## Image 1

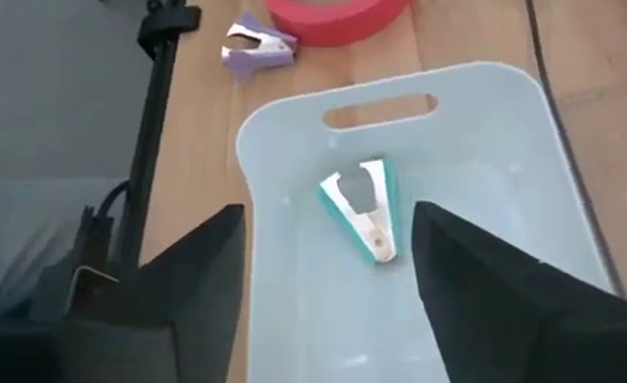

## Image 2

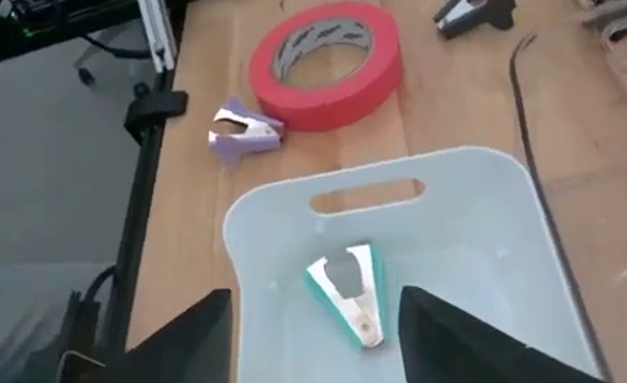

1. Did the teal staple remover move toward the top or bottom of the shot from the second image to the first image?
top
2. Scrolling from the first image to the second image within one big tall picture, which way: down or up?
up
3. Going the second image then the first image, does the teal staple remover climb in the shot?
yes
